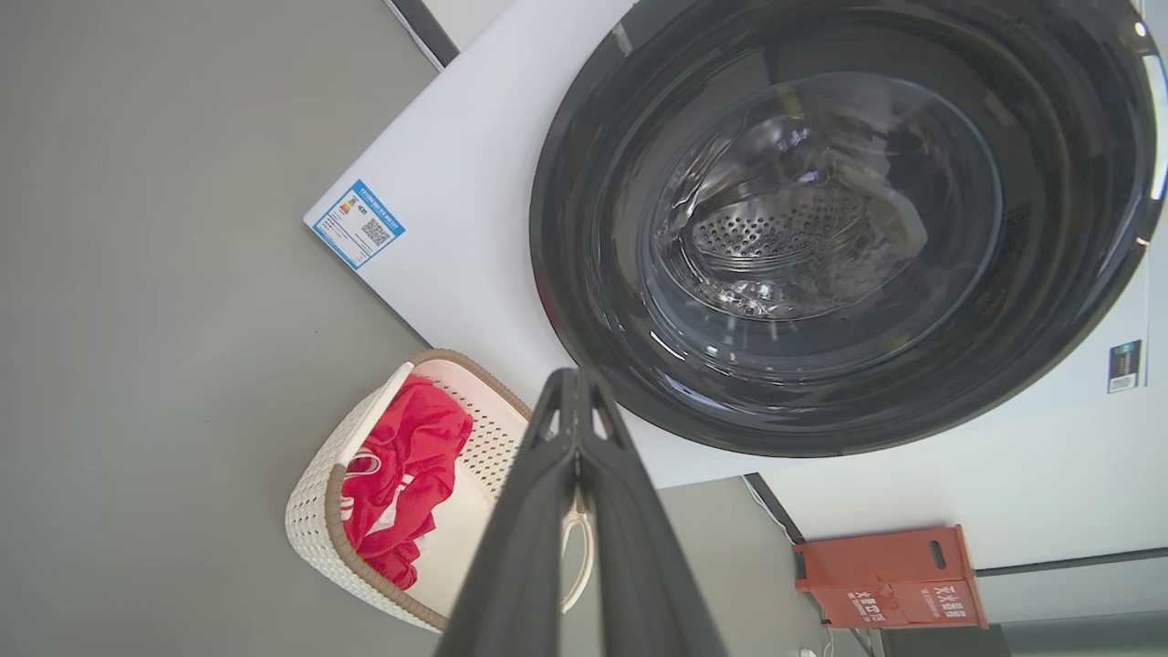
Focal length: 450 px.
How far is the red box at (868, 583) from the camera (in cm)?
116.0
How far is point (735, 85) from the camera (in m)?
0.328
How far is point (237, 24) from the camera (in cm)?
57.3
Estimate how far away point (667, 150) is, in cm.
37.6
